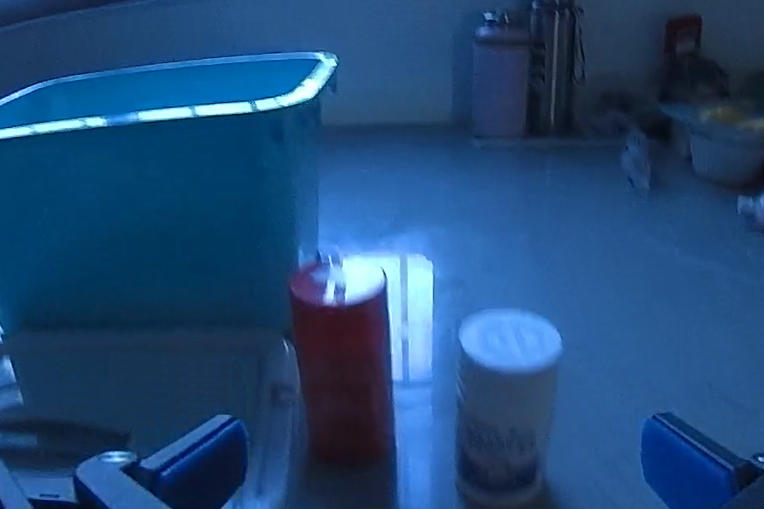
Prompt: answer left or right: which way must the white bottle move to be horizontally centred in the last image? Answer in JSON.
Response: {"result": "left"}

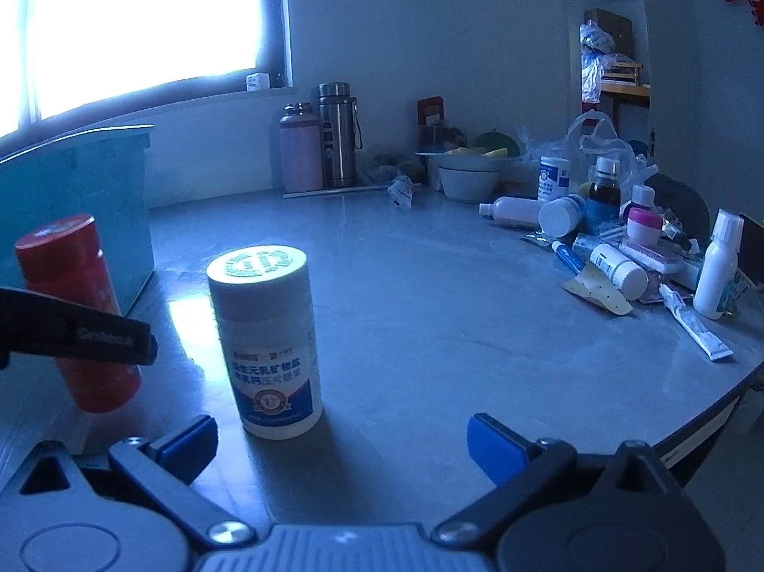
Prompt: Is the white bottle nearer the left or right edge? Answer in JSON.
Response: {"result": "left"}

